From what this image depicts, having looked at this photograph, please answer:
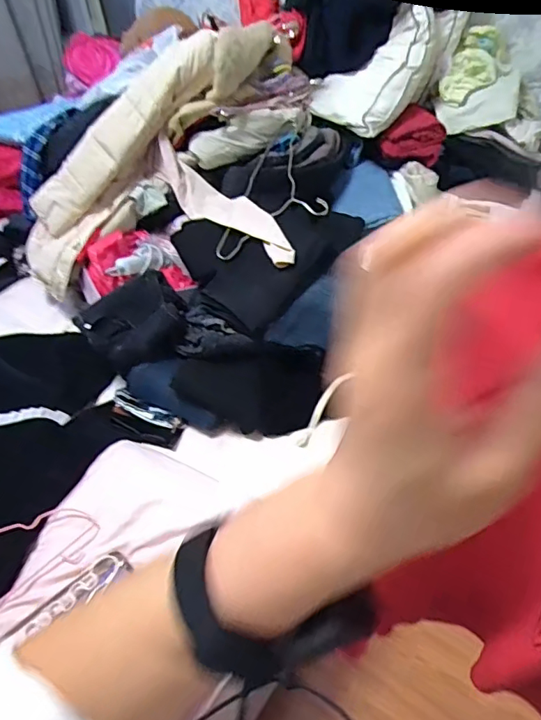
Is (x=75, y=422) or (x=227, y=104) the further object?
(x=227, y=104)

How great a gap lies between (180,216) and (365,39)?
2.363ft

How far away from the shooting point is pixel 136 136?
4.235 feet

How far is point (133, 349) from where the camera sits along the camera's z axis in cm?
109.5

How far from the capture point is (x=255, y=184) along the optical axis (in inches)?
50.67

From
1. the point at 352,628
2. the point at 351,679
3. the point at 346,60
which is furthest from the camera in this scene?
the point at 346,60

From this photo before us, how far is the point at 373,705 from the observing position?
1.167m

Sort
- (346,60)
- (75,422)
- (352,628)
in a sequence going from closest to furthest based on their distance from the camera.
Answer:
1. (352,628)
2. (75,422)
3. (346,60)

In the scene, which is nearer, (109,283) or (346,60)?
(109,283)

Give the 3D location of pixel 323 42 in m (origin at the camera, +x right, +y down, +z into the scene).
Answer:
(0.147, -0.884, 1.444)

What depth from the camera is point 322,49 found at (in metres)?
1.450

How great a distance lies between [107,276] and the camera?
4.123 ft

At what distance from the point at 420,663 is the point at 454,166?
1320mm

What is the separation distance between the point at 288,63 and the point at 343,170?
312mm

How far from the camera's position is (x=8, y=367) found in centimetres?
121.7

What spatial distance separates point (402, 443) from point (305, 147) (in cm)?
130.5

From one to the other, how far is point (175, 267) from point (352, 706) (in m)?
1.137

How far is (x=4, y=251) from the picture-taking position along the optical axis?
5.632 feet

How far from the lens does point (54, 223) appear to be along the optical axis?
4.525 feet

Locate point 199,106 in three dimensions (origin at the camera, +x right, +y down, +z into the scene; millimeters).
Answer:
(-170, -610, 1248)

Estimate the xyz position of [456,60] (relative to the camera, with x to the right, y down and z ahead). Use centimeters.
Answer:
(54.4, -87.8, 151.8)

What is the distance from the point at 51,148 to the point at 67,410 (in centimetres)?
91.7

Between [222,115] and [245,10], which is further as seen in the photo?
[245,10]
